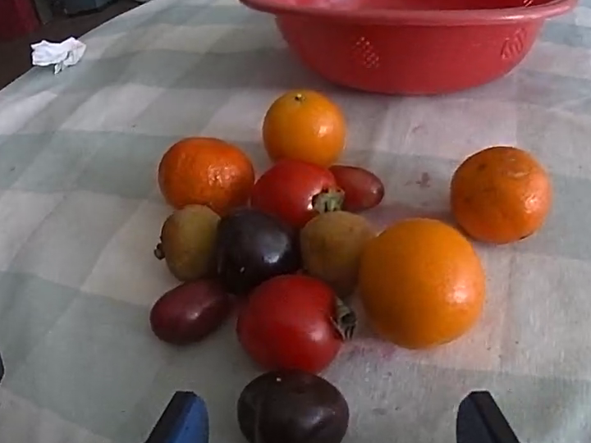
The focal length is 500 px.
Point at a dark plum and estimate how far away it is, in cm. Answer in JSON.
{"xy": [292, 428], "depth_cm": 12.1}
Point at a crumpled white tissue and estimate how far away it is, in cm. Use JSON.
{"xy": [57, 52], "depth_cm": 35.0}
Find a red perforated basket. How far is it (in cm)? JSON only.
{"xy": [395, 55], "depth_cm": 21.8}
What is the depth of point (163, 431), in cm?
9.3
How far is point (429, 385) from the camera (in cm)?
14.9
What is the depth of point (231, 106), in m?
0.277
